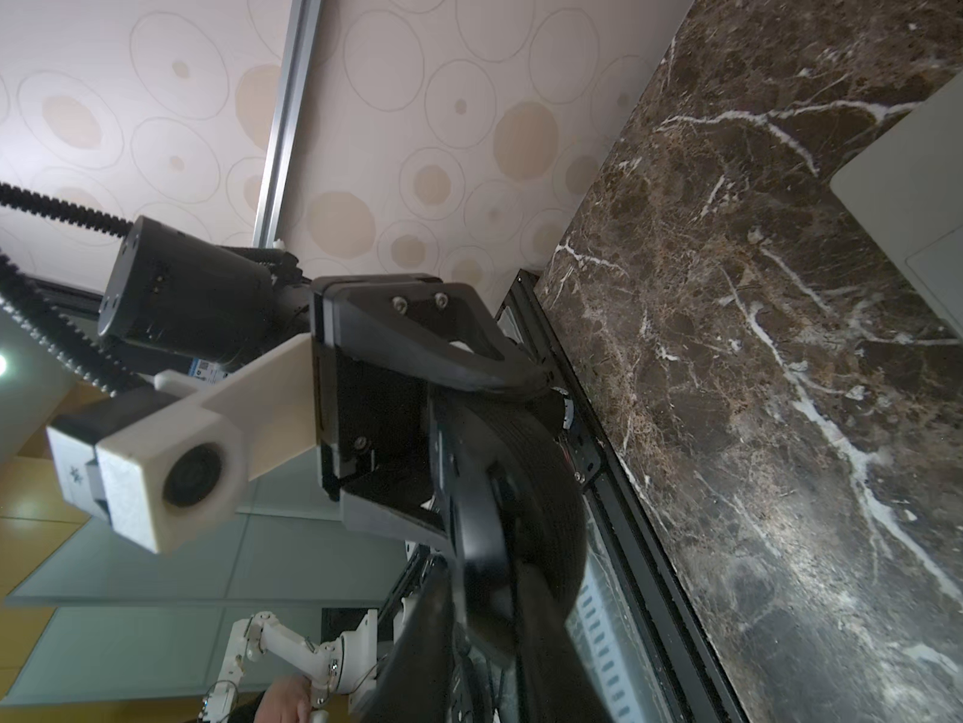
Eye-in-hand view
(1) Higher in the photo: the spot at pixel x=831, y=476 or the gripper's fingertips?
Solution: The spot at pixel x=831, y=476
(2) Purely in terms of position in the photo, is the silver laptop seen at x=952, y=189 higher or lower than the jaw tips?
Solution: Higher
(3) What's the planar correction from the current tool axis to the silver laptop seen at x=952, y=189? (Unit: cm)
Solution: Right by 27.7 cm and up by 6.5 cm
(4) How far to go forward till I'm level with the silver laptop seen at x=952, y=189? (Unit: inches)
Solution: 7.7 in
